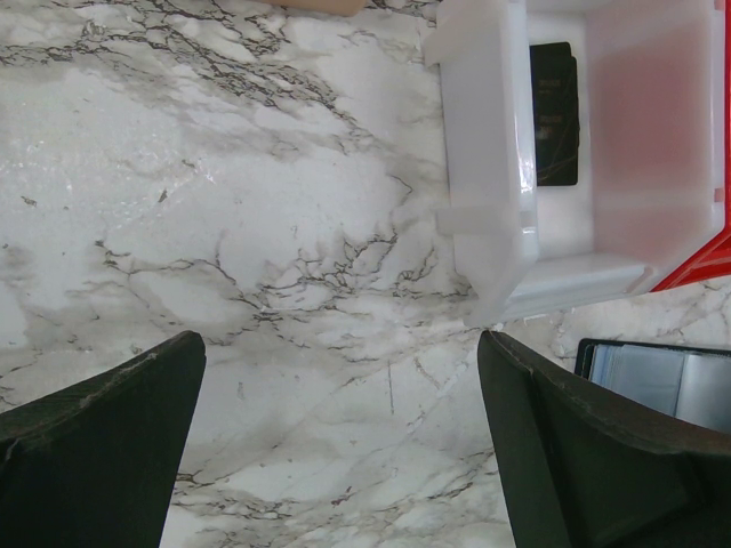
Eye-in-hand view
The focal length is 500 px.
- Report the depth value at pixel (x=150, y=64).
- Maybe 227 mm.
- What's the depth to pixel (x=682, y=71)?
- Around 239 mm.
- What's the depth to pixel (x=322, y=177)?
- Estimated at 257 mm.
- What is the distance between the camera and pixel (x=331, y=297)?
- About 265 mm.
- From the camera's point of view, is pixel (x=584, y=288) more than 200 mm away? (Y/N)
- Y.
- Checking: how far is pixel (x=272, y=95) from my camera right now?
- About 245 mm from the camera.
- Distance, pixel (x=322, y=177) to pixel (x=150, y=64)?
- roughly 95 mm
